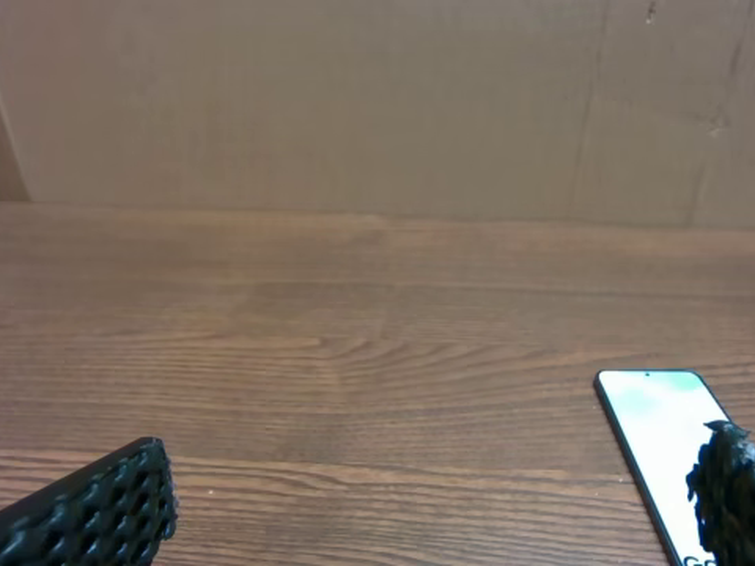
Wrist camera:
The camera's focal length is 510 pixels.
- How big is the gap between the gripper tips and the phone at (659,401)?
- About 0.297 meters.
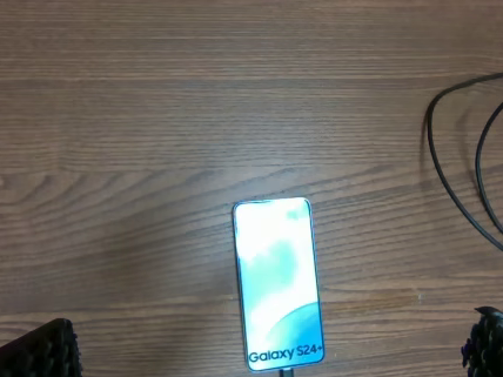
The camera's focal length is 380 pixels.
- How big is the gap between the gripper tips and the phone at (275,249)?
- About 0.270 meters.
